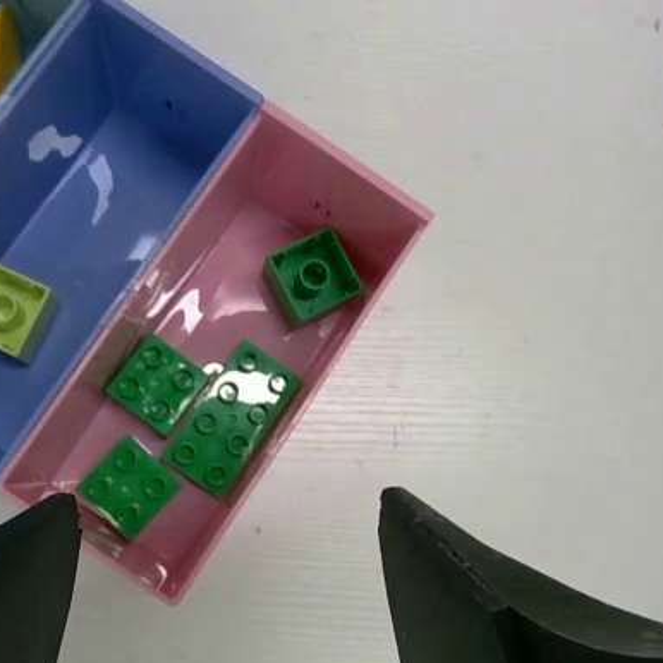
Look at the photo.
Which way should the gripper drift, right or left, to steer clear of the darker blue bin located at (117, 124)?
right

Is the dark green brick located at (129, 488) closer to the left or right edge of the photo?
left

